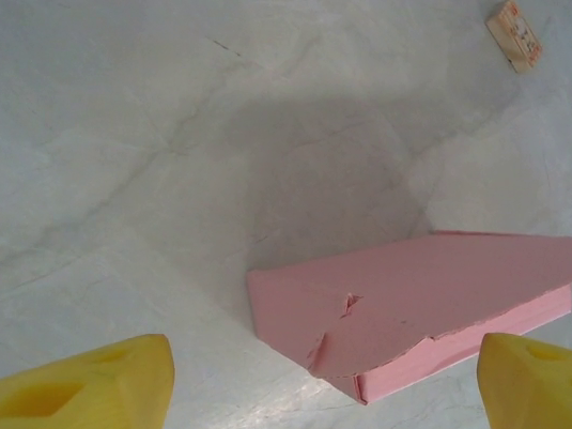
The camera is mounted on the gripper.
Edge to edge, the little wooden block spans 3.3 centimeters.
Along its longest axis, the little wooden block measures 6.2 centimeters.
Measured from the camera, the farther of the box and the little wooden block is the little wooden block.
